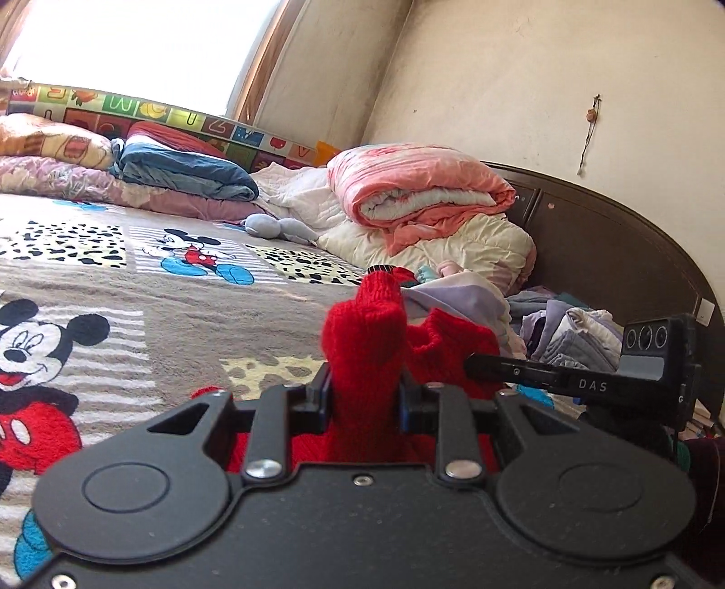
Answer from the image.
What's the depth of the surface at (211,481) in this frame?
5.1 cm, roughly.

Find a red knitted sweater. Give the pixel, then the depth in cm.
(367,344), 11.4 cm

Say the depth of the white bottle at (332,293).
This photo doesn't show any white bottle.

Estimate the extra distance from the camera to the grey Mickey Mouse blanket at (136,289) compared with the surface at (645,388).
Something like 24.7 cm.

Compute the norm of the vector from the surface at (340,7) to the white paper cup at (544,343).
I can't spot any white paper cup.

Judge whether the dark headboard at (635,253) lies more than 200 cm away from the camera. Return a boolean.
false

